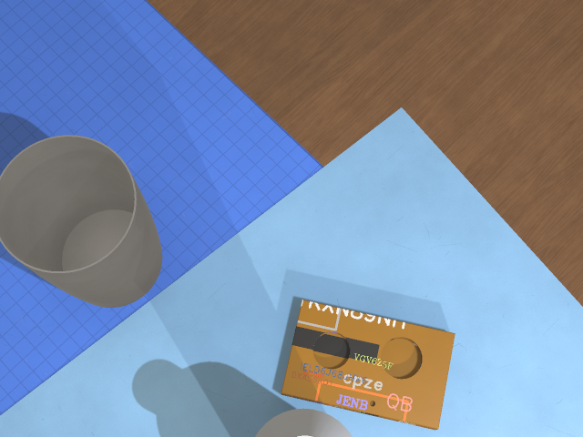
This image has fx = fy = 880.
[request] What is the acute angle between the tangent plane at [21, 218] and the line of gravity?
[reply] 1 degree
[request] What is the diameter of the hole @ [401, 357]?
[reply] 3.0 centimetres
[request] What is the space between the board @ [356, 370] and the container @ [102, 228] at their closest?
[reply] 10.8 centimetres
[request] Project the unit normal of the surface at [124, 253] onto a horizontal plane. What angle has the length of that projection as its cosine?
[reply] 0 degrees
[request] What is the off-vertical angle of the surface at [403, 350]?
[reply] 90 degrees
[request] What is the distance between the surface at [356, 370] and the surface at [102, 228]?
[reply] 21.8 centimetres
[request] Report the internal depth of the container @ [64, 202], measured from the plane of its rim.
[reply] 13.9 centimetres
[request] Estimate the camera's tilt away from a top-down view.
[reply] 16 degrees
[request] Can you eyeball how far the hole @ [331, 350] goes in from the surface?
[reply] 0.6 centimetres
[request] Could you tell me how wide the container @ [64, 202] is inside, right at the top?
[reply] 8.4 centimetres
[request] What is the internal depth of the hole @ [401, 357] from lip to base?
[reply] 0.7 centimetres
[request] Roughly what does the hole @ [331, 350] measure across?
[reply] 2.7 centimetres
